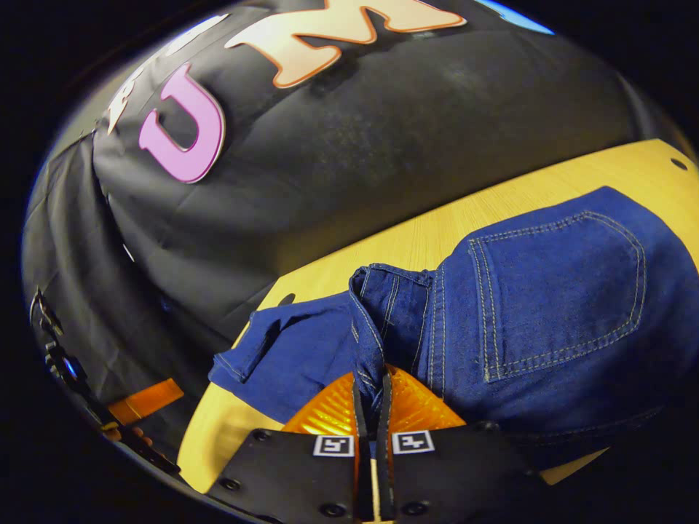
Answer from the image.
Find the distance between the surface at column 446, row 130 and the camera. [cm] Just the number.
29.7
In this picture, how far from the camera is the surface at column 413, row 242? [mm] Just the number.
363
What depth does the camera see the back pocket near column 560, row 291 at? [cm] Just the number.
11.0
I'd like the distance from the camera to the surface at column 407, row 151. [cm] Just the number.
33.8
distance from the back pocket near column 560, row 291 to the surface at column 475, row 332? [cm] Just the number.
7.1
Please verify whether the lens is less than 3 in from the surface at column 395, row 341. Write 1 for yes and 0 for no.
0
